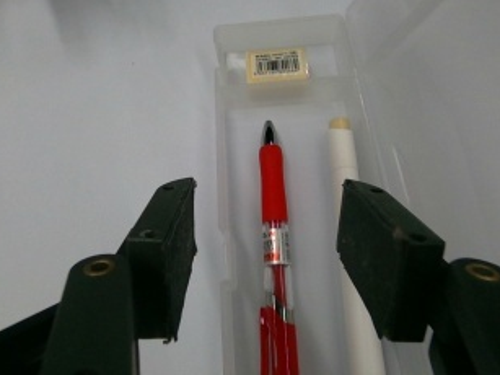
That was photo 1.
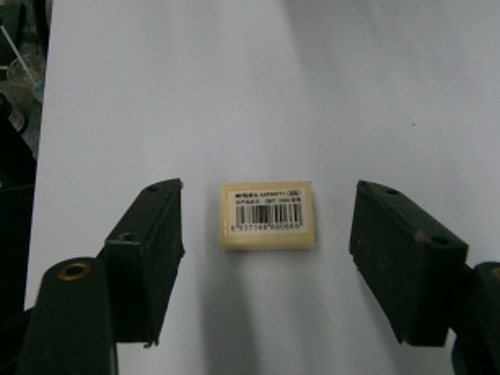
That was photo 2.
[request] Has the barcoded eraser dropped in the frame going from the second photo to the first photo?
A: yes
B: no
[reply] B
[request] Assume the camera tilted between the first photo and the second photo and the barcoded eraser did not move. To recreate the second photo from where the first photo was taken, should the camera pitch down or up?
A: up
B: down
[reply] A
